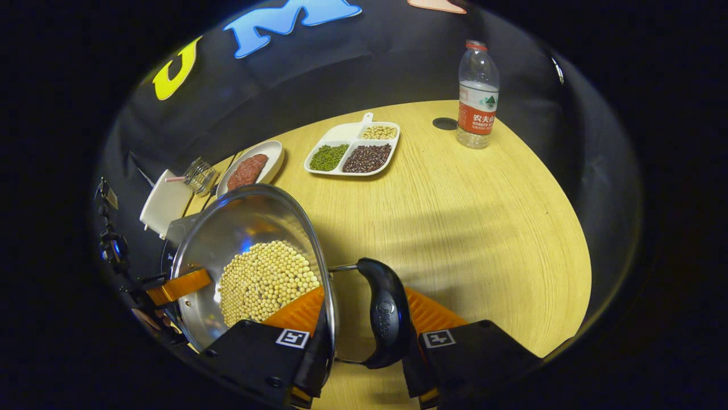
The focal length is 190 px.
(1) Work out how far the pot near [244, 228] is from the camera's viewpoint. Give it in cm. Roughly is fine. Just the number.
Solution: 20
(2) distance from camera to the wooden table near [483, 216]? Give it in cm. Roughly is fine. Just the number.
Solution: 19
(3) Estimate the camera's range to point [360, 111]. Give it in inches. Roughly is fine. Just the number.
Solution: 17
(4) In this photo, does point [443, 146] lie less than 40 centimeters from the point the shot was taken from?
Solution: Yes.
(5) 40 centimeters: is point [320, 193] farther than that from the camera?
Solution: No.
